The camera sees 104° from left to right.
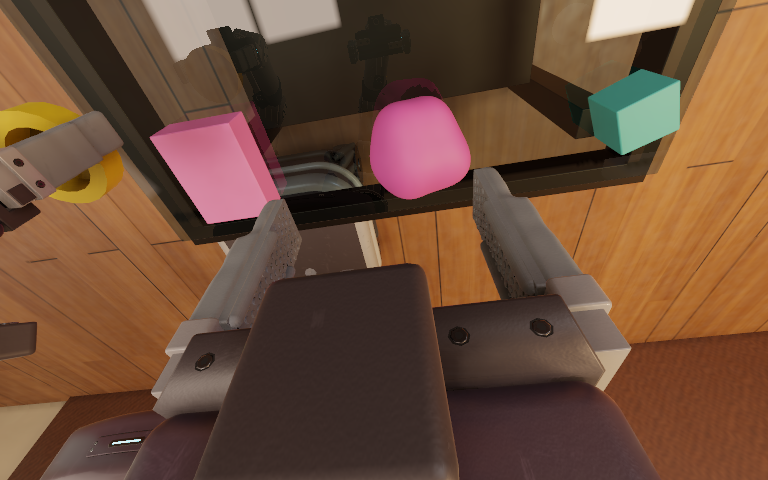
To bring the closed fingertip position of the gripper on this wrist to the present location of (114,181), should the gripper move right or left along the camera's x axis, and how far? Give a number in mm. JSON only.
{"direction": "left", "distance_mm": 238}

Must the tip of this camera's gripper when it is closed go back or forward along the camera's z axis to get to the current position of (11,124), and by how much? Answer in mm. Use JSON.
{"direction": "forward", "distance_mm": 66}

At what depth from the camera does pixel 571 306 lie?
3.05 inches

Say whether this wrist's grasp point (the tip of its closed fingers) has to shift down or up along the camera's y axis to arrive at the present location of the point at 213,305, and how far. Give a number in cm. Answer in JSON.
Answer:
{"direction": "down", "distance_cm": 3.9}

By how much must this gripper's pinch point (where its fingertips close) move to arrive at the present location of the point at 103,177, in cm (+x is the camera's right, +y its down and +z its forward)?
(-23.5, -3.5, 9.6)

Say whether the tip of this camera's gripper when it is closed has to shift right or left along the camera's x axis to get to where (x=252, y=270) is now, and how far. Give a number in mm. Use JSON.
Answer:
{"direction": "left", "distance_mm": 48}

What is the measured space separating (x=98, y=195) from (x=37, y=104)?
0.244 feet

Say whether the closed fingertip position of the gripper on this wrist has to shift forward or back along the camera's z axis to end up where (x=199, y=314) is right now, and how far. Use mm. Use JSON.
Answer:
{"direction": "back", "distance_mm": 59}

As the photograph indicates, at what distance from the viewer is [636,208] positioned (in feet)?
3.370

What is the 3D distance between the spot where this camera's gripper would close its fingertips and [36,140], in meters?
0.229

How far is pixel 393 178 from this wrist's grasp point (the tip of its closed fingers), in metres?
0.199

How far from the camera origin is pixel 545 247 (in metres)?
0.096

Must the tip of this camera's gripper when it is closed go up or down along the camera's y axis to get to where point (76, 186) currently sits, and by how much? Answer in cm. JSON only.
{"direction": "up", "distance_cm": 3.0}

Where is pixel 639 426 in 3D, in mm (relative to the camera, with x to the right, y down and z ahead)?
(1112, 812, 1306)

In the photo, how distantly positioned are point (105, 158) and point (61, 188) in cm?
5.6

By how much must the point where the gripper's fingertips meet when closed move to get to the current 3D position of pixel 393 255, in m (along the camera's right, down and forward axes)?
(0.038, 0.077, 0.995)

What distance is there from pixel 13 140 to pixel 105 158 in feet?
0.212

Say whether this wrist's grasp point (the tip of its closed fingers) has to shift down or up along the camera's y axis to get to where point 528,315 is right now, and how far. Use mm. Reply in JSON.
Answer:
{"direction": "down", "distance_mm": 34}

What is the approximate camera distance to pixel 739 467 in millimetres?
1159

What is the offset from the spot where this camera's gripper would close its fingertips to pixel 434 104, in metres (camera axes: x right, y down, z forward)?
(0.056, -0.127, 0.163)
